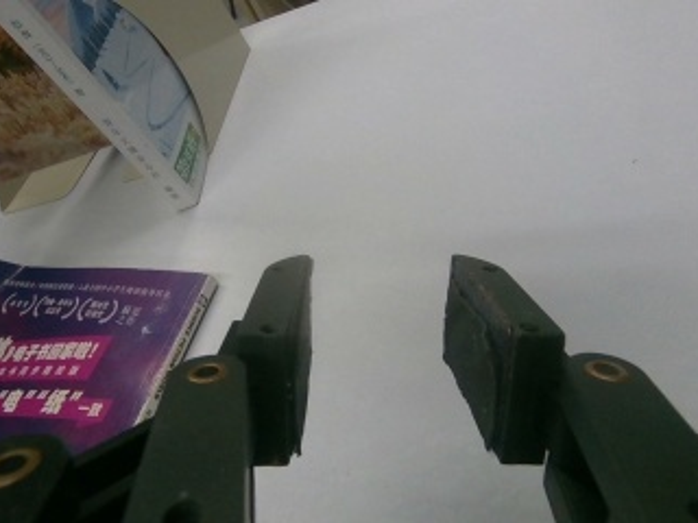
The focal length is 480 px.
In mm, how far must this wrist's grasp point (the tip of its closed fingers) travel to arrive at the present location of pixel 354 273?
98

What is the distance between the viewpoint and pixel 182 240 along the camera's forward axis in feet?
0.901

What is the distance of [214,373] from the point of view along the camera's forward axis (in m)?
0.070

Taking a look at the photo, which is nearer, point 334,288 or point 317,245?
point 334,288

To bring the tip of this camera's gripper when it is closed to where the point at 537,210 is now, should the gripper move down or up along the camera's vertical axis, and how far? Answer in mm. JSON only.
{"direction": "up", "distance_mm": 27}

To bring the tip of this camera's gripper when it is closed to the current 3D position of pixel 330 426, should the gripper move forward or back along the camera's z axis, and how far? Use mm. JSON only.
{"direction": "forward", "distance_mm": 61}

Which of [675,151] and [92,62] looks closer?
[675,151]

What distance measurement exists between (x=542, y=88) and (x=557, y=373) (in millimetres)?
202

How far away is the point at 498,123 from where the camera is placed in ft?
0.760

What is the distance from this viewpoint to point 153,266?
27.1 cm

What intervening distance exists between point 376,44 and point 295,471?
27.3 centimetres

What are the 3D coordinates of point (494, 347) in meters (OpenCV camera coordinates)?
(0.024, 0.014, 0.078)

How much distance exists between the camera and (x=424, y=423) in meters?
0.161

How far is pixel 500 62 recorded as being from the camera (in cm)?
25.9

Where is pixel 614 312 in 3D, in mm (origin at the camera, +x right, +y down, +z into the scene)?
(88, 17, 159)

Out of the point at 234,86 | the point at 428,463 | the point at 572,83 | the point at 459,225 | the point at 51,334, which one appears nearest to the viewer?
the point at 428,463

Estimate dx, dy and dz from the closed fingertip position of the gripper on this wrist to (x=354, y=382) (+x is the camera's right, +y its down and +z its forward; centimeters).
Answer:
(-0.4, 3.9, 6.7)

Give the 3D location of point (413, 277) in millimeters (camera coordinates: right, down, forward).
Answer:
(26, 7, 197)

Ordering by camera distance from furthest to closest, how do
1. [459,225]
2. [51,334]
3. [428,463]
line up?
[51,334]
[459,225]
[428,463]

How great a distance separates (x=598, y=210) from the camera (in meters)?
0.183

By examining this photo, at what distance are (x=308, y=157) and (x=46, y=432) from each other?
189mm

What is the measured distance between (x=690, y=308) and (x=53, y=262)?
353mm

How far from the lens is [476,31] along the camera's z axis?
11.19 inches

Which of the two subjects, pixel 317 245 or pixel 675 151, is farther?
pixel 317 245

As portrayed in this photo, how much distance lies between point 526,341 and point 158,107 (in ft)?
0.867

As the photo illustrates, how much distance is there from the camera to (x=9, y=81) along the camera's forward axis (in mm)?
283

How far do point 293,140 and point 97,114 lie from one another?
0.109 metres
